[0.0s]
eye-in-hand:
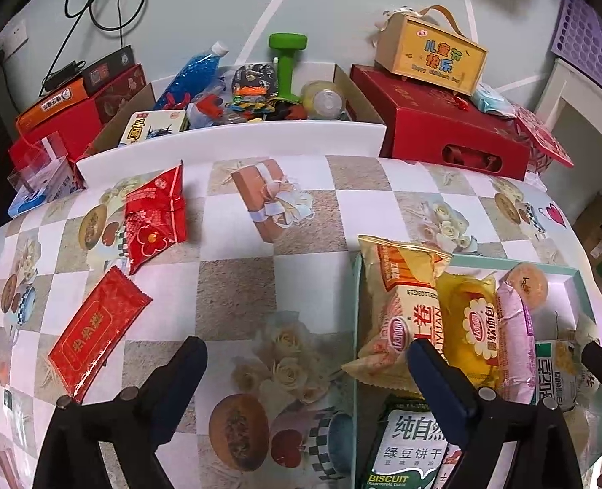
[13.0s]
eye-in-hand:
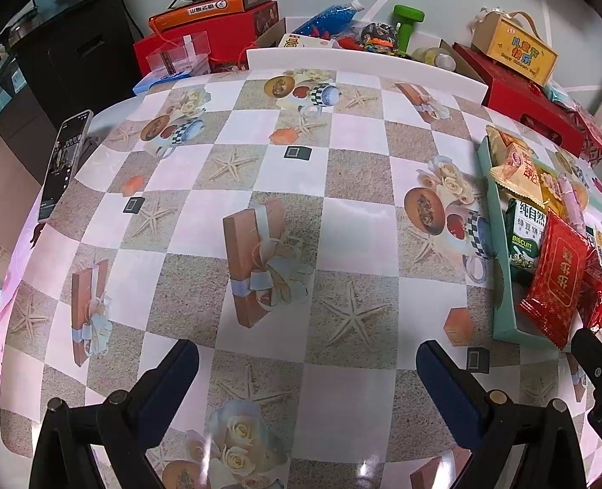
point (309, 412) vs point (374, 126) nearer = point (309, 412)
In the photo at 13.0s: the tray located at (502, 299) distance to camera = 0.15m
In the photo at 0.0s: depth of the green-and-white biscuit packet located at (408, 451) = 0.10m
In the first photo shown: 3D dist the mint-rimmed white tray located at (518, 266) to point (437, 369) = 0.18m
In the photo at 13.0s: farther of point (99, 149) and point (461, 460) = point (99, 149)
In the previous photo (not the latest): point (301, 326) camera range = 0.18m
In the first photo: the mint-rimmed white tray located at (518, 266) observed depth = 0.18m
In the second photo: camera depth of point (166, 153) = 0.26m
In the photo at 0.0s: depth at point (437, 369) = 0.08m
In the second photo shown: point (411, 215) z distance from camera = 0.21m
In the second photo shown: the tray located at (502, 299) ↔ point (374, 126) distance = 0.22m
